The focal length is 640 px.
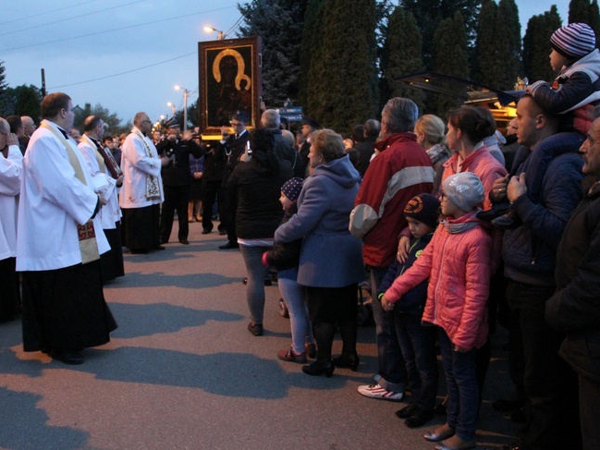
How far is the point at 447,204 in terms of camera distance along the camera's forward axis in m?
3.91

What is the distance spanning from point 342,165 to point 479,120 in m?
1.27

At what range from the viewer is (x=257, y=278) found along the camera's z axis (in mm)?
6219

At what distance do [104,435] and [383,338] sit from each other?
2.07 metres

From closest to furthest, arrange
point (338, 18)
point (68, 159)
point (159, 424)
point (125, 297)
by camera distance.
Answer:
point (159, 424)
point (68, 159)
point (125, 297)
point (338, 18)

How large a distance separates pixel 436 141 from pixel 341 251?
54.8 inches

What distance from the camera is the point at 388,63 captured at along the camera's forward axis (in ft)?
94.5

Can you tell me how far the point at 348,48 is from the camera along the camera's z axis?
84.2ft

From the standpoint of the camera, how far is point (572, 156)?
135 inches

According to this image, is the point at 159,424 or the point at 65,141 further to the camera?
the point at 65,141

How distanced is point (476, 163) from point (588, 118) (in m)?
0.83

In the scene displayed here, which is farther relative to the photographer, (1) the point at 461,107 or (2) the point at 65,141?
(2) the point at 65,141

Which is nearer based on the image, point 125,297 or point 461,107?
point 461,107

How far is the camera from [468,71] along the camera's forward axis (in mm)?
29608

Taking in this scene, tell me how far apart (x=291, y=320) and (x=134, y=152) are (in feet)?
19.6

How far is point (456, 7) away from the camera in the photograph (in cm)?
3726

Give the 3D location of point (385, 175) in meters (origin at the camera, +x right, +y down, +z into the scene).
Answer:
(0.61, -0.36, 4.59)

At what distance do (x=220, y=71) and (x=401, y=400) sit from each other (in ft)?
29.5

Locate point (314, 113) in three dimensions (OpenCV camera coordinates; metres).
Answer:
(0.61, -4.61, 26.35)

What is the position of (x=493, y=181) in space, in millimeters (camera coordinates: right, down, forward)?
(1245, -280, 4101)

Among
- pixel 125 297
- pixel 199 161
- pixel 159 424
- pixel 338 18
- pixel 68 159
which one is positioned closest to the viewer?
pixel 159 424

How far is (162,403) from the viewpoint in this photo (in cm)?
476

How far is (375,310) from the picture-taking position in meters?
4.91
